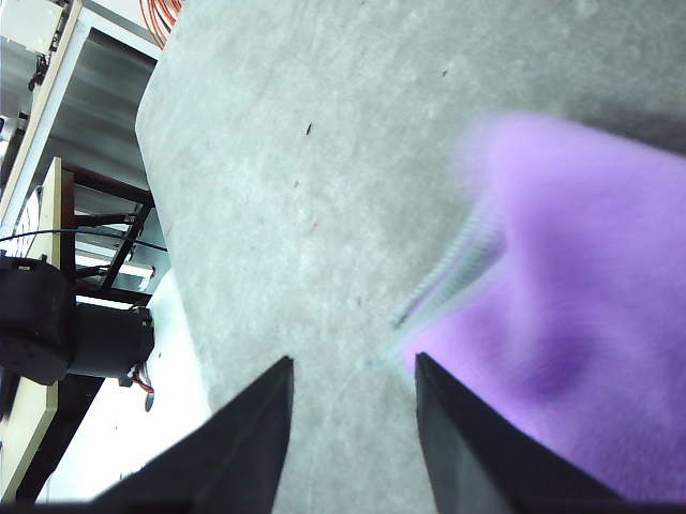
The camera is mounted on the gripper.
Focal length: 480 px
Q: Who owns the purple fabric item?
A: The photo can't show who owns it.
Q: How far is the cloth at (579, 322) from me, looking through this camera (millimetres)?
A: 149
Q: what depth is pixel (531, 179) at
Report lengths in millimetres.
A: 167
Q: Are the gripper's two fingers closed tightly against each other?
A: No, they're apart.
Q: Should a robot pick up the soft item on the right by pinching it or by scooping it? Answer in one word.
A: Pinching
